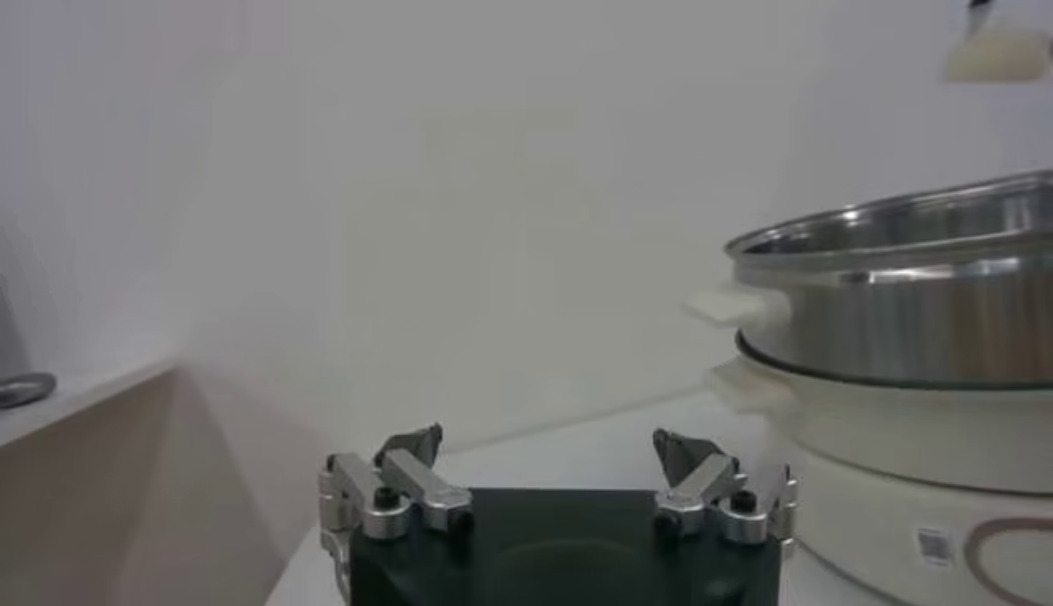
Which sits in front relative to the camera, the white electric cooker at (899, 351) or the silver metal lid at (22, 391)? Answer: the white electric cooker
